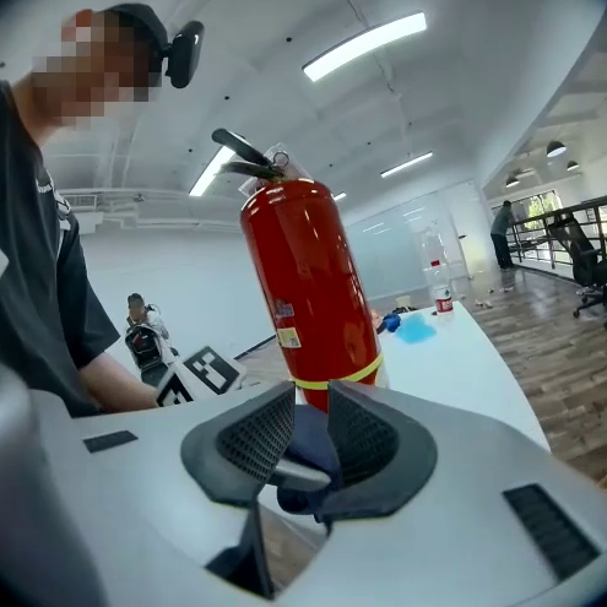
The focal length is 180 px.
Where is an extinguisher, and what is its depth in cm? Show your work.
Pixel: (294, 233)
Edges: (258, 275), (348, 245)
Size in the image = √((348 − 258)² + (275 − 245)²) = 95 px
True size ≈ 10.5 cm
Distance from the camera = focal length × true size / size in the image = 180 × 10.5 / 95 = 19.9 cm
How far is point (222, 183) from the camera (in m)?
3.301
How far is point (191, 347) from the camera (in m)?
2.845
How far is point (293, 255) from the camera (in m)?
0.182
